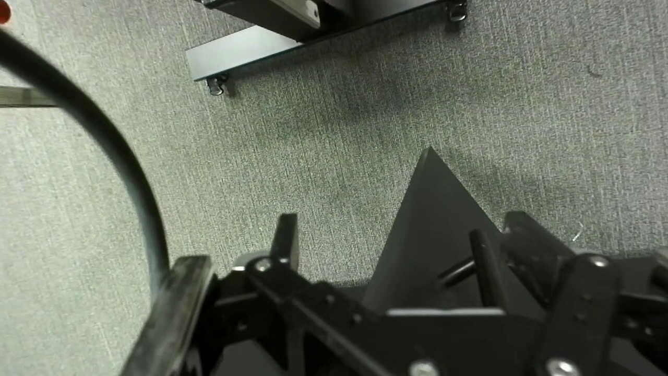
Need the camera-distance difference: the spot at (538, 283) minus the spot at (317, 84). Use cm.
-75.3
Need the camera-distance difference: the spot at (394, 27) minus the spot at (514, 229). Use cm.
66.4
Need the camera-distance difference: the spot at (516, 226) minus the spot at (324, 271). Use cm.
-83.8
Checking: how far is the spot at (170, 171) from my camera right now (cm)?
105.0
